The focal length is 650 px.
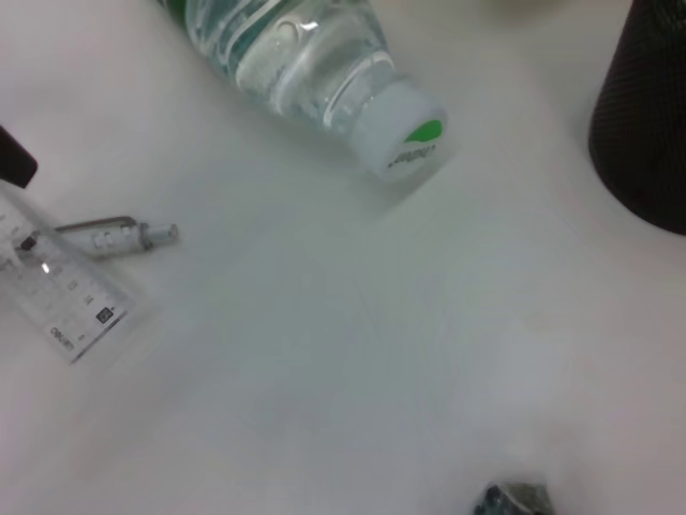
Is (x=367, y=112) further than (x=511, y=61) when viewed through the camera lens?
No

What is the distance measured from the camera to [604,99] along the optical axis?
225 millimetres

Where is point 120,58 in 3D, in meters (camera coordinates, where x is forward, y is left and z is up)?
(0.292, 0.102, 0.089)

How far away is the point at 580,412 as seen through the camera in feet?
0.695

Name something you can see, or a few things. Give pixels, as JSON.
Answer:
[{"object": "transparent ruler", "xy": [53, 289]}]

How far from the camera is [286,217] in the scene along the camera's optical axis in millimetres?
252

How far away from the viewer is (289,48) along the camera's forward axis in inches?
8.73

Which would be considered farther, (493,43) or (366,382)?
(493,43)

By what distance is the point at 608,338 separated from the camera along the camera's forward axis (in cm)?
21.9

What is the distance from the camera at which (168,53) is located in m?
0.290

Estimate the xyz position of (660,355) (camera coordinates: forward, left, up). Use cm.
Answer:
(21.4, -10.2, -3.2)

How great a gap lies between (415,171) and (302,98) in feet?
0.157

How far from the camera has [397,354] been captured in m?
0.227

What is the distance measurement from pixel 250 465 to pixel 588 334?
0.402ft

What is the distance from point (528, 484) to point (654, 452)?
40 millimetres

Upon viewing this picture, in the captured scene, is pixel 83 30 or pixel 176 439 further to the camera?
pixel 83 30

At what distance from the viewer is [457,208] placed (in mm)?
243

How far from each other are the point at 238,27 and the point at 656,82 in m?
0.137
